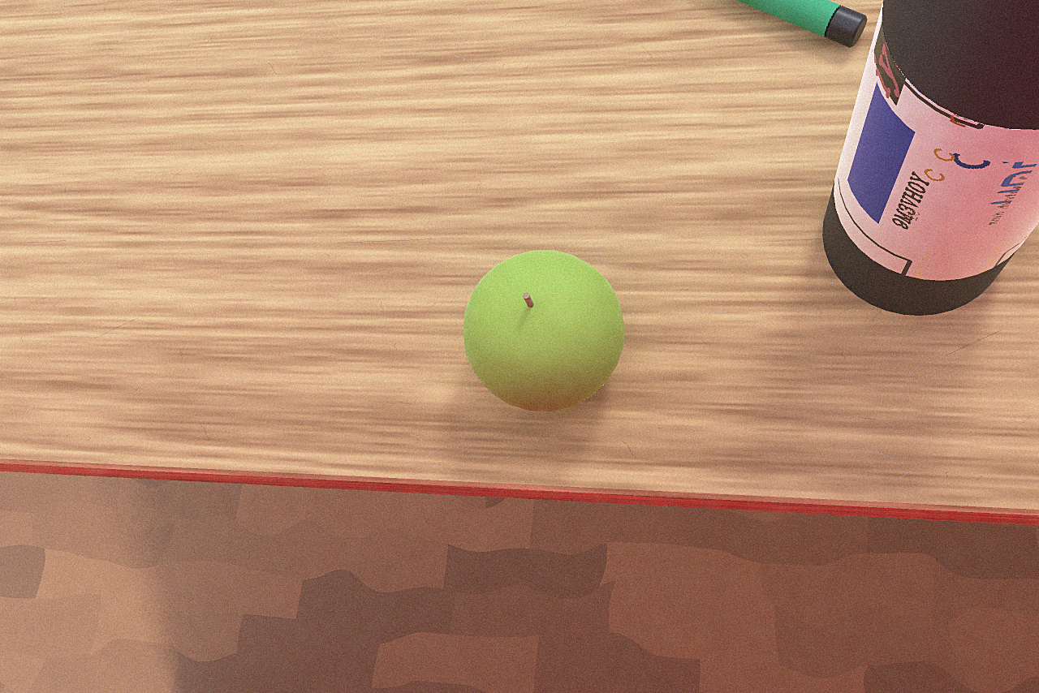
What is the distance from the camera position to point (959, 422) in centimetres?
38.1

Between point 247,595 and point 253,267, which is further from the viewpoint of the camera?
point 247,595

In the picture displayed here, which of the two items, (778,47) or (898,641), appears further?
(898,641)

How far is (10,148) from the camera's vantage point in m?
0.518

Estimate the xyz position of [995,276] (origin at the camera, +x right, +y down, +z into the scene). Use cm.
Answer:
(19.3, -2.9, 38.1)

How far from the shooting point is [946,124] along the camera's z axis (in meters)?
0.269

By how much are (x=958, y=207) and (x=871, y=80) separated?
51 millimetres

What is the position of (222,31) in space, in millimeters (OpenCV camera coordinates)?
(-164, -174, 517)

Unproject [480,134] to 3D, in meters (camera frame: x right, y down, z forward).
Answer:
(-0.019, -0.105, 0.465)

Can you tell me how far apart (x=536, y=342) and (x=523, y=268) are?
33 mm

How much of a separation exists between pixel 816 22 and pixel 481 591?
87.6 cm

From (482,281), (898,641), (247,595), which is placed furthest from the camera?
(247,595)

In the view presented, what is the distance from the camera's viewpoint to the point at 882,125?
298 mm

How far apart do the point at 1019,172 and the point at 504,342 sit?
0.184 metres

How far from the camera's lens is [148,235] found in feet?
1.585

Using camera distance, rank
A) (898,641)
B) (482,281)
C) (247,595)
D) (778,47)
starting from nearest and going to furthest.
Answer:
(482,281)
(778,47)
(898,641)
(247,595)

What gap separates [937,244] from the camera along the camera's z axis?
0.333m

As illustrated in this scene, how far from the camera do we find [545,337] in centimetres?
36.1

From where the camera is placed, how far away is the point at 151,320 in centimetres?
46.7

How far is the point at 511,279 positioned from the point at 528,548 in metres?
0.844

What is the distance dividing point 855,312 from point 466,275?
0.175 m

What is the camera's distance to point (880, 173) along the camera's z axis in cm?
31.7
